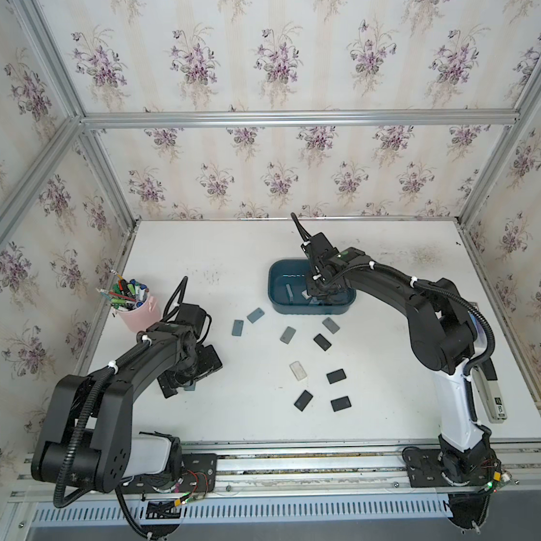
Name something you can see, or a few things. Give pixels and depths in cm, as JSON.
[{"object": "grey eraser", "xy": [289, 332], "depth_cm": 94.9}, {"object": "white eraser", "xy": [299, 373], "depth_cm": 87.2}, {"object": "grey eraser by box", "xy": [333, 328], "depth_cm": 96.2}, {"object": "aluminium frame horizontal rail", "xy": [247, 118], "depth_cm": 97.1}]
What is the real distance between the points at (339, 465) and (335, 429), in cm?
7.6
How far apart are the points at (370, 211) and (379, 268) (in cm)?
63.3
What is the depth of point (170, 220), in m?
1.24
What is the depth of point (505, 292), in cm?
106.8
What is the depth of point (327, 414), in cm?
82.3
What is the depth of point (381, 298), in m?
0.65
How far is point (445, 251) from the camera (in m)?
1.14
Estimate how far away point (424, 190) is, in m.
1.19
